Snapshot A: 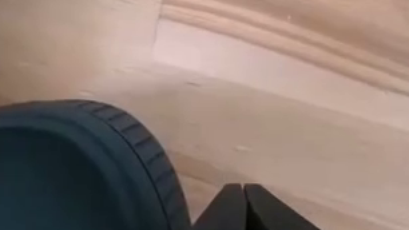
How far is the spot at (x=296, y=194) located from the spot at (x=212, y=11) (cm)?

8.2 cm.

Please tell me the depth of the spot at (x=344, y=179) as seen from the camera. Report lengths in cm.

17.2 cm.

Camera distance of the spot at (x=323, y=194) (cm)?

17.4 cm.

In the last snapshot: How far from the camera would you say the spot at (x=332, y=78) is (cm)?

16.9 cm.

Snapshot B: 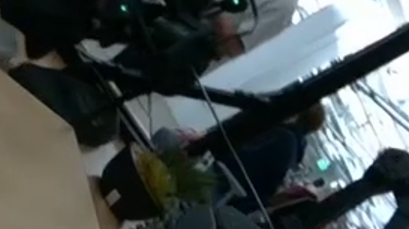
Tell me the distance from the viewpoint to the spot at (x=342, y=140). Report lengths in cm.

455.1 cm.

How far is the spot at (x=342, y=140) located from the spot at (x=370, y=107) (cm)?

43.4 cm.

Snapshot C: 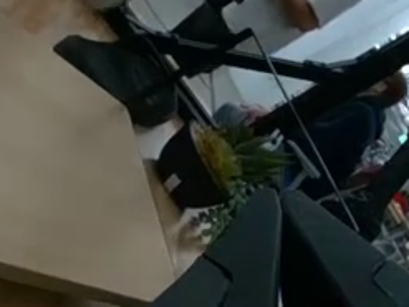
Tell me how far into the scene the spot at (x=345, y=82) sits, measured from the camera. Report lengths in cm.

79.3 cm.

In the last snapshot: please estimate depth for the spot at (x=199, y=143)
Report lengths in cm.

58.0 cm.

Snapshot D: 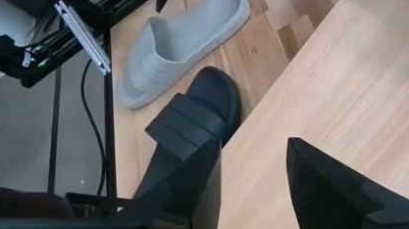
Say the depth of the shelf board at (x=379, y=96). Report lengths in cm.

27.0 cm.

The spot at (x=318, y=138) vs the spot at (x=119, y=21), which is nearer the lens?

The spot at (x=318, y=138).

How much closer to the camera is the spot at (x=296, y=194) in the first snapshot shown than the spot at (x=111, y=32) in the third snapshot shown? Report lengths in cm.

57.0 cm.

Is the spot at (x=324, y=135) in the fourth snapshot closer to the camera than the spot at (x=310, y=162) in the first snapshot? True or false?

False.

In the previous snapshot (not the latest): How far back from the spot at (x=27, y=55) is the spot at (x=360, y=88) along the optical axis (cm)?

41.3 cm.

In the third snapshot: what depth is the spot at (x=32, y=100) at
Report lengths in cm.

35.9 cm.

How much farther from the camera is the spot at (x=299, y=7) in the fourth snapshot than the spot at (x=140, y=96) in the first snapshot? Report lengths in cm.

21.6 cm.

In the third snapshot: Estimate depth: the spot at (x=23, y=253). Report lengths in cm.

28.2 cm.

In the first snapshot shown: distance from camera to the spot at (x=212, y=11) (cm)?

17.5 cm.

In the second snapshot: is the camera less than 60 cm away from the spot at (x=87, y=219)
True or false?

True.

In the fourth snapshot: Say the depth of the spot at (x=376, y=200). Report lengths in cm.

6.3 cm.

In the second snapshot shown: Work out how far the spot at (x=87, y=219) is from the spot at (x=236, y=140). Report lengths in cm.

45.7 cm.

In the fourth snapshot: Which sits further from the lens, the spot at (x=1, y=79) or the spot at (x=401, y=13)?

The spot at (x=1, y=79).

